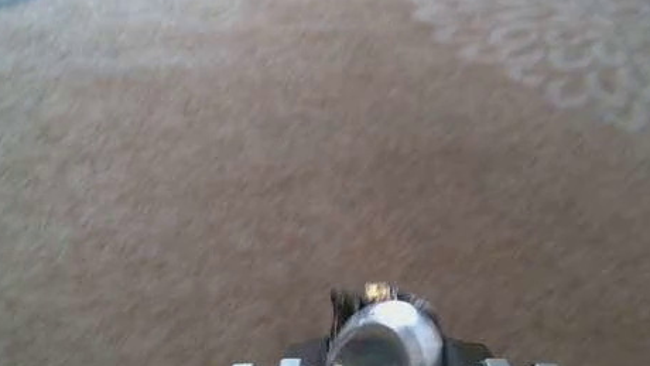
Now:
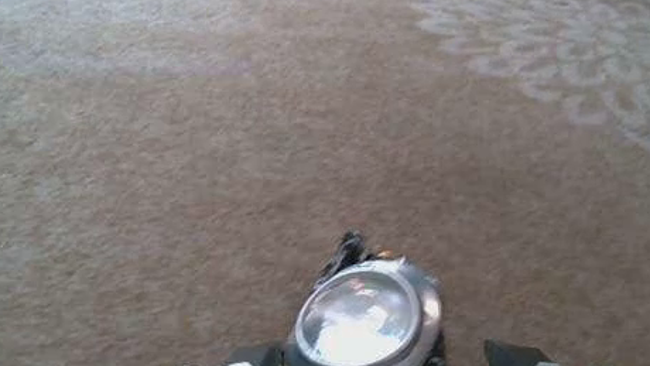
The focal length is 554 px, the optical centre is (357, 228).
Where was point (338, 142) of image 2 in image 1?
[334, 128]
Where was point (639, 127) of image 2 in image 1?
[618, 108]
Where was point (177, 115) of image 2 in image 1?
[189, 107]
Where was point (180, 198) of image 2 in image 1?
[193, 182]
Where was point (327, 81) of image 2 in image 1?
[325, 72]
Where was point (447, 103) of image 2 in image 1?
[436, 90]
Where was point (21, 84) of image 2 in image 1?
[51, 83]
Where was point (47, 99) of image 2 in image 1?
[74, 96]
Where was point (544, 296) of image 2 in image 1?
[513, 261]
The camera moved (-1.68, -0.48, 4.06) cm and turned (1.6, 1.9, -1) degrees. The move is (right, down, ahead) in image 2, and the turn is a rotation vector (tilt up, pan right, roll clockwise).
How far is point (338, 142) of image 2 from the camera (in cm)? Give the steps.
Same point in image 1: (334, 128)
Lens distortion: small
With the camera's turn undone = (334, 128) rotated by (-1.6, -1.9, 1) degrees = (317, 143)
Disparity in x = 317 − 338 = -21 px
Pixels from centre = 317 − 357 = -40 px
Depth = (focal length × move right − pixels from centre × move ahead) ÷ disparity = (554 × (-1.68) − (-40) × 4.06) ÷ (-21) = (-930.72 − (-162.4)) ÷ (-21) = -768.32 ÷ (-21) = 36.6 cm
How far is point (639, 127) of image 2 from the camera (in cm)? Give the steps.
Same point in image 1: (618, 108)
Lens distortion: small
With the camera's turn undone = (618, 108) rotated by (-1.6, -1.9, 1) degrees = (596, 130)
Disparity in x = 596 − 639 = -43 px
Pixels from centre = 596 − 357 = 239 px
Depth = (focal length × move right − pixels from centre × move ahead) ÷ disparity = (554 × (-1.68) − 239 × 4.06) ÷ (-43) = (-930.72 − 970.34) ÷ (-43) = -1901.06 ÷ (-43) = 44.2 cm
